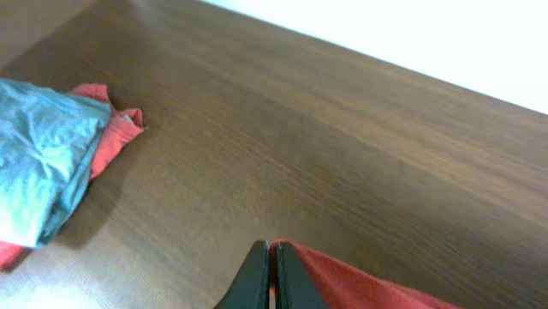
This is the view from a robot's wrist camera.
From where the picture was taken, the spot at x=514, y=63 is about 31.5 centimetres away.
The camera sees the spot at x=419, y=281 at a depth of 26.9 centimetres.
In this image, the depth of the spot at x=429, y=154 is roughly 33.4 centimetres.
The distance between the camera and the spot at x=455, y=202 comes out to 30.1 centimetres.
Straight-line distance, the spot at x=429, y=154 to the spot at x=242, y=216: 23.8 centimetres.
The depth of the spot at x=461, y=130 is 34.3 centimetres.
